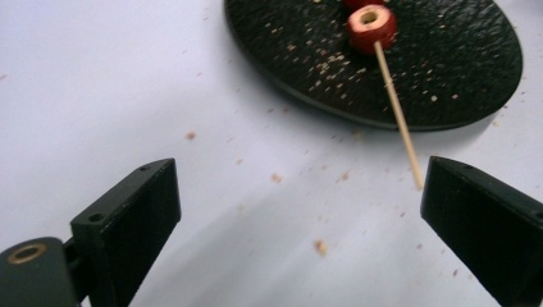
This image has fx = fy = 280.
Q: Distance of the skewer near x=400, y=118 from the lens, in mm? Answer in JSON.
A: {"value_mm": 150}
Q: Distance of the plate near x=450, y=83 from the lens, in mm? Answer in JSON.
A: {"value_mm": 179}
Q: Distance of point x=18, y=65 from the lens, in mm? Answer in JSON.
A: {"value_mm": 172}
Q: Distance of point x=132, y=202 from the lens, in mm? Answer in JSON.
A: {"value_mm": 68}
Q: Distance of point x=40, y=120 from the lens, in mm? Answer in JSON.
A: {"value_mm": 155}
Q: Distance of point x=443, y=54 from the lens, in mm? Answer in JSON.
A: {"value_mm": 198}
